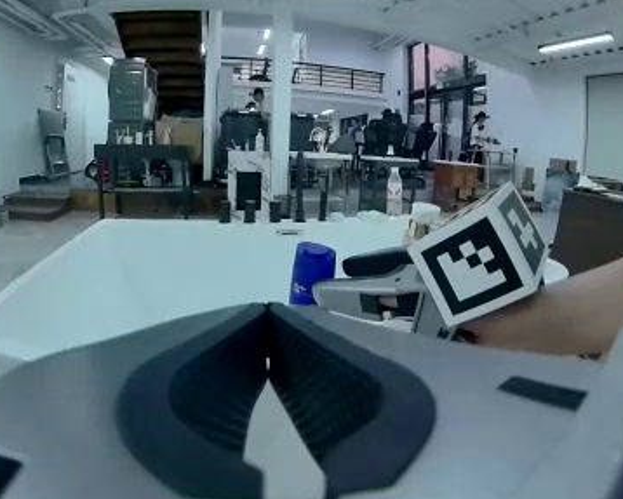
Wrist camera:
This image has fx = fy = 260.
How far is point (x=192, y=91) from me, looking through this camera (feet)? 11.8 ft
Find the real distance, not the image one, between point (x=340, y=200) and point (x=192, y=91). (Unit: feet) 10.3 ft
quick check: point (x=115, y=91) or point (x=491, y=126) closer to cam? Point (x=115, y=91)
